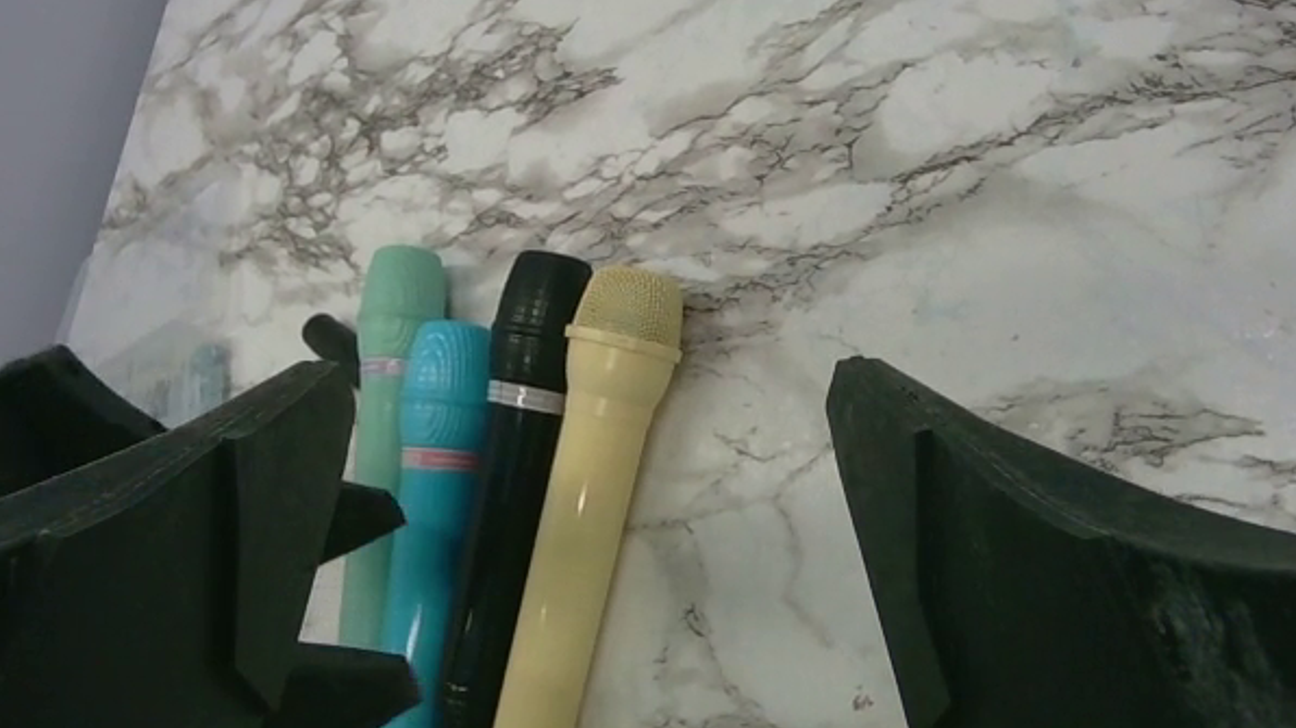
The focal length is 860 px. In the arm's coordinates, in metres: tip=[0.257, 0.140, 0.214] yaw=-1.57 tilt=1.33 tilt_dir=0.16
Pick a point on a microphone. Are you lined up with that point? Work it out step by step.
Microphone: at (625, 335)
Spot straight below the gripper: (920, 507)
Gap right in the picture: about -0.093 m
Gap up in the picture: about 0.070 m
Picture right, in the arm's axes = (cos(yaw), sin(yaw)) = (cos(-1.57), sin(-1.57)) = (0.001, -1.000)
Picture up, in the arm's axes = (-sin(yaw), cos(yaw)) = (1.000, 0.001)
Move = gap right * picture right + gap up * picture up = -0.093 * (0.001, -1.000) + 0.070 * (1.000, 0.001) = (0.070, 0.093) m
Target = tip + move = (0.257, 0.140) + (0.070, 0.093) = (0.327, 0.233) m
Length of the move = sqrt(0.070^2 + 0.093^2) = 0.116 m
Lined up (within 0.02 m)? 0.116 >= 0.02, so no
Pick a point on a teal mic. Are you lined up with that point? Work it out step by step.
Teal mic: at (407, 285)
Spot straight below the gripper: (920, 507)
Gap right in the picture: about -0.228 m
Gap up in the picture: about 0.125 m
Picture right, in the arm's axes = (cos(yaw), sin(yaw)) = (cos(-1.57), sin(-1.57)) = (0.001, -1.000)
Picture up, in the arm's axes = (-sin(yaw), cos(yaw)) = (1.000, 0.001)
Move = gap right * picture right + gap up * picture up = -0.228 * (0.001, -1.000) + 0.125 * (1.000, 0.001) = (0.125, 0.228) m
Target = tip + move = (0.257, 0.140) + (0.125, 0.228) = (0.382, 0.368) m
Length of the move = sqrt(0.125^2 + 0.228^2) = 0.260 m
Lined up (within 0.02 m)? 0.260 >= 0.02, so no
